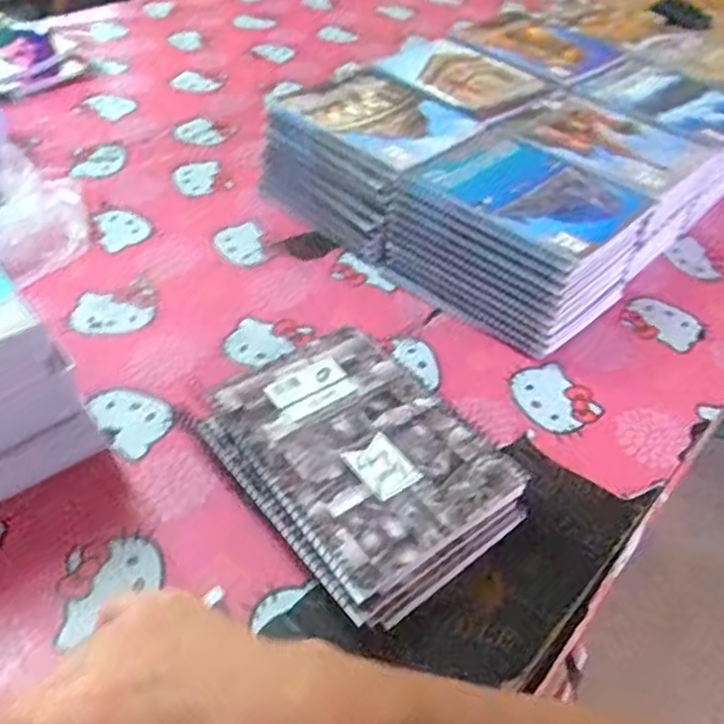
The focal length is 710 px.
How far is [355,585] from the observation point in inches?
17.88

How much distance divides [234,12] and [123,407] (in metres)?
1.004

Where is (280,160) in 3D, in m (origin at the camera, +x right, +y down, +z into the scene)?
(-0.093, -0.231, 0.814)

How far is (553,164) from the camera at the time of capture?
2.462ft

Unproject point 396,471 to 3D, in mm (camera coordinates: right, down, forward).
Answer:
(25, 79, 513)

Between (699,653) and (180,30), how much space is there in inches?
67.32

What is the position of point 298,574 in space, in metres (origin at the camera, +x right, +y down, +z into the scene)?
(-0.045, 0.151, 0.509)

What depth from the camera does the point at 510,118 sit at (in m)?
0.801

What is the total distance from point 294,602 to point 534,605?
0.581ft

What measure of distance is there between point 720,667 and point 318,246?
4.798 feet

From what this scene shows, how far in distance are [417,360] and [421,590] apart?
0.238 metres

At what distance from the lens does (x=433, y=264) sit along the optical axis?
72.8 centimetres

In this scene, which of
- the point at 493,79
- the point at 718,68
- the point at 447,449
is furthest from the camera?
the point at 718,68

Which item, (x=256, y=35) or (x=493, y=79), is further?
(x=256, y=35)

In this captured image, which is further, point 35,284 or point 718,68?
point 718,68

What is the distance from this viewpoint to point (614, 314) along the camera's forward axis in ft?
2.490

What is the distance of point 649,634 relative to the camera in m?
1.687

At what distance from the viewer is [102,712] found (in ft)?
0.849

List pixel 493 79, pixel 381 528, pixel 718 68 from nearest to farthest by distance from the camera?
pixel 381 528 < pixel 493 79 < pixel 718 68

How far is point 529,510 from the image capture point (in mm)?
565

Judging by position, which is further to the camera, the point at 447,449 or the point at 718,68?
the point at 718,68

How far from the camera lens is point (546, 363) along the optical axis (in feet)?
2.276

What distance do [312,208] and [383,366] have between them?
0.936 feet
